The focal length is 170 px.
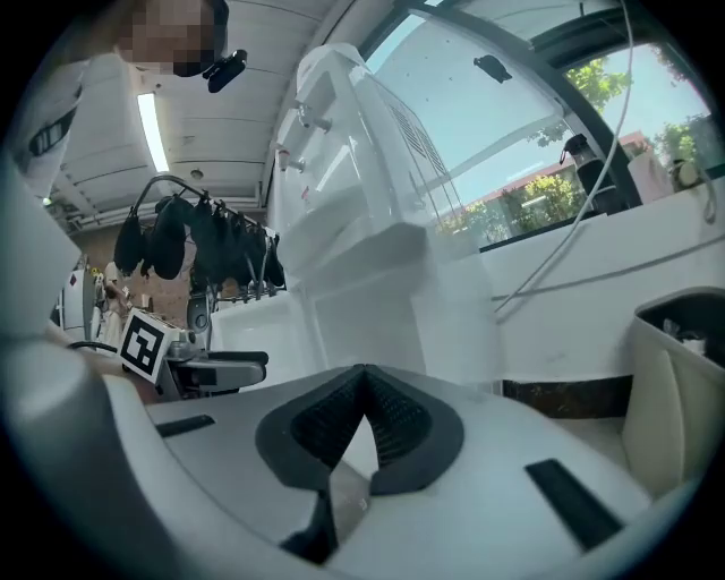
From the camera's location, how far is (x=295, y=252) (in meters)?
0.226

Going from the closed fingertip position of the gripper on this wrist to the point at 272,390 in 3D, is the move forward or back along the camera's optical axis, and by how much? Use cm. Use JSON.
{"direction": "back", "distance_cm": 3.1}

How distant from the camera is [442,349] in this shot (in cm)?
15.2

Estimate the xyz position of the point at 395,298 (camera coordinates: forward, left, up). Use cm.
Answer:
(19.6, -3.7, -1.5)

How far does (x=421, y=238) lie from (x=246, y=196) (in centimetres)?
436.0

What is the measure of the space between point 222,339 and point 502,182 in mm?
1071

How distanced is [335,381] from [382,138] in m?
0.210

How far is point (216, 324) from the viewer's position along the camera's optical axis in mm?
374

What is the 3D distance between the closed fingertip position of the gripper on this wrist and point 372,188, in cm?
14.4

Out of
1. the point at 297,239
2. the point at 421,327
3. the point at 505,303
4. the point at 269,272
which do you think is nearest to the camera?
the point at 421,327

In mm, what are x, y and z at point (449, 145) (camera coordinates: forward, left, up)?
(612, -395, 650)

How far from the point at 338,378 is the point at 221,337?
1.571ft

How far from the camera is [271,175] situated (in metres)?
2.536

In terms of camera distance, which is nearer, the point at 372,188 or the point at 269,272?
the point at 372,188

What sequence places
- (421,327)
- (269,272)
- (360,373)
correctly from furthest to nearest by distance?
1. (269,272)
2. (421,327)
3. (360,373)

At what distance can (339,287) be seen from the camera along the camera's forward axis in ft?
0.898

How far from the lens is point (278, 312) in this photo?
1.202 feet

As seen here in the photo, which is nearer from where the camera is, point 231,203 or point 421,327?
point 421,327

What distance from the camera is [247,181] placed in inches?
106.53

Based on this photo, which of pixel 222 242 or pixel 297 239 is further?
pixel 222 242

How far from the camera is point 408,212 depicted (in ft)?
0.435

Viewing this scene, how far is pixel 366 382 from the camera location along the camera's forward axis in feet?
0.323

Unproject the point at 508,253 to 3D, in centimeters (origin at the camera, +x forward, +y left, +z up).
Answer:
(28.2, -29.0, 6.5)

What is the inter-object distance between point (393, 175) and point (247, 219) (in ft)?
3.289

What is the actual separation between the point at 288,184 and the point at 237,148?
3.117 m

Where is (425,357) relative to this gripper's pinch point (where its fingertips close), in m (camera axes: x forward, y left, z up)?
(0.058, -0.071, -0.022)

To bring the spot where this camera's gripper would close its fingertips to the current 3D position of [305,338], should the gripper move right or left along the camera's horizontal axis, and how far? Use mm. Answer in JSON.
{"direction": "left", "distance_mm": 116}
